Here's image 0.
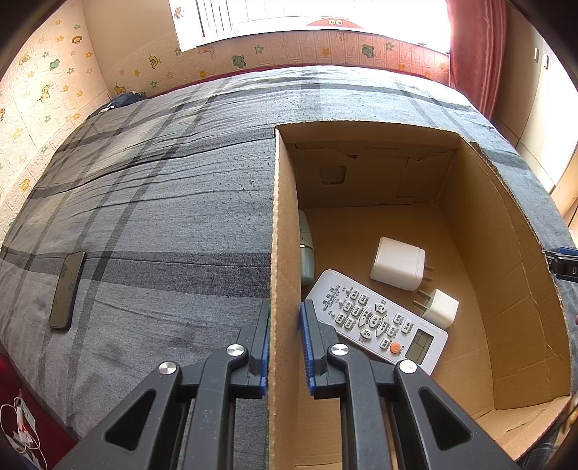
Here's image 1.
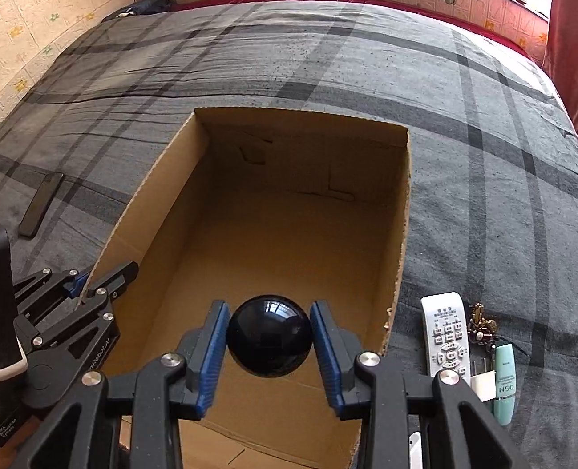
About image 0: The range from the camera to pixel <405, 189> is 245 millimetres.
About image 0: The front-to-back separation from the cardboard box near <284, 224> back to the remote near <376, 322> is 33 millimetres.
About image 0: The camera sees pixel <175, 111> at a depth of 553 millimetres.
